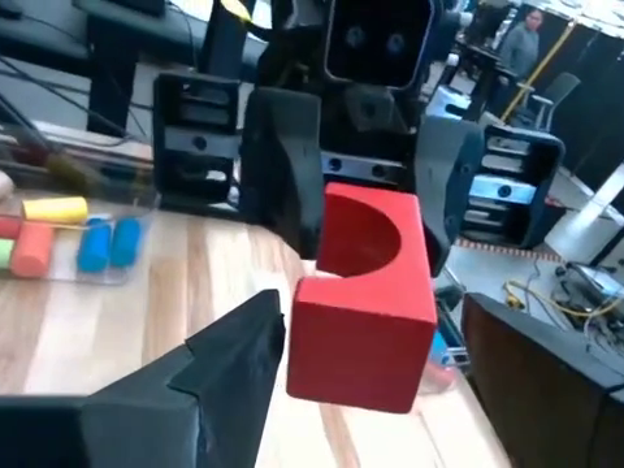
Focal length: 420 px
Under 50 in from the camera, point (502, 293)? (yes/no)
No.
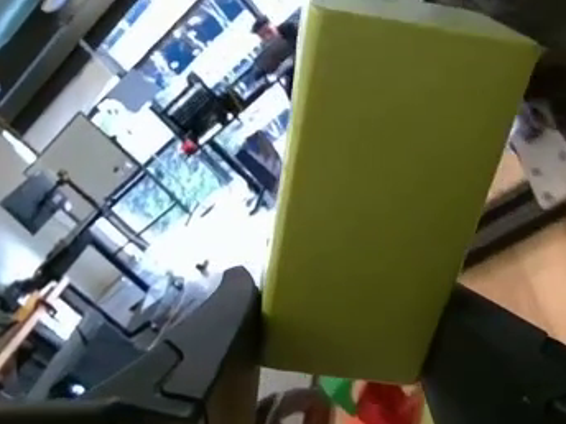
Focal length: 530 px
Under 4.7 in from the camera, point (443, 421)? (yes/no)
Yes.
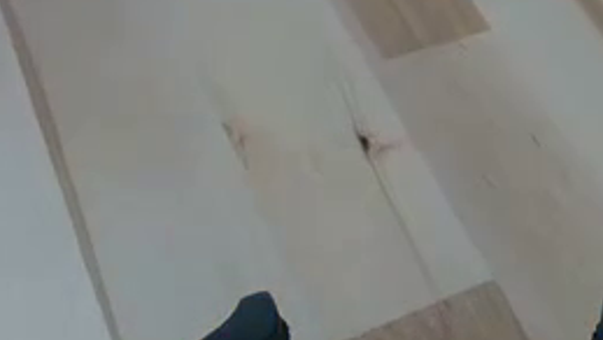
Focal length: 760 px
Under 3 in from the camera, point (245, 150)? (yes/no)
No.
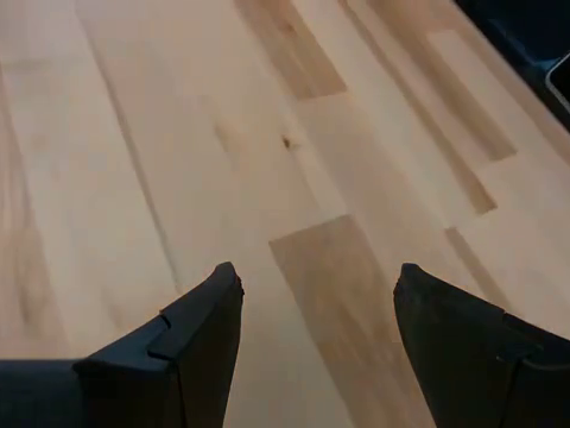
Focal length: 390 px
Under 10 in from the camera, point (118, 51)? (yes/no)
Yes.
